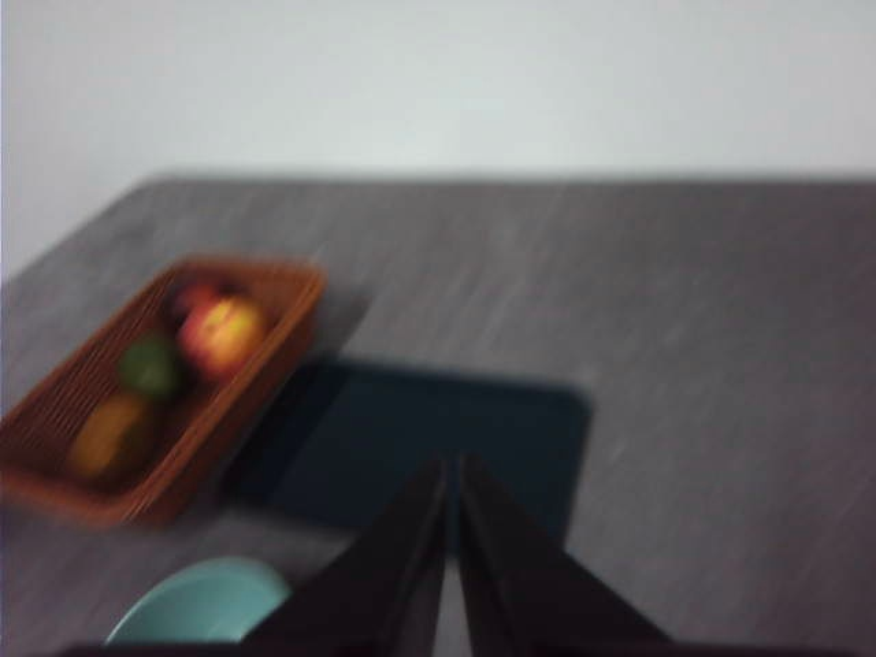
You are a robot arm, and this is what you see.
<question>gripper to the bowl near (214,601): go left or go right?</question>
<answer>left</answer>
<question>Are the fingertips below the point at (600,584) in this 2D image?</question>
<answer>No</answer>
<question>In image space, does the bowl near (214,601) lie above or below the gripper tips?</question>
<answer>Below</answer>
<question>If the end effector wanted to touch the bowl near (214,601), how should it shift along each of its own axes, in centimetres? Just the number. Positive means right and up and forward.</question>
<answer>-14.4, -22.2, 18.9</answer>
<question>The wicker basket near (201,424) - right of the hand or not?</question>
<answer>No</answer>
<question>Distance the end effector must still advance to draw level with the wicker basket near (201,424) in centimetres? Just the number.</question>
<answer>29.7</answer>
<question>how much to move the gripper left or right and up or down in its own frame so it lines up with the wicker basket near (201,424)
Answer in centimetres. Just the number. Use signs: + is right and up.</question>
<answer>-18.3, -16.2</answer>
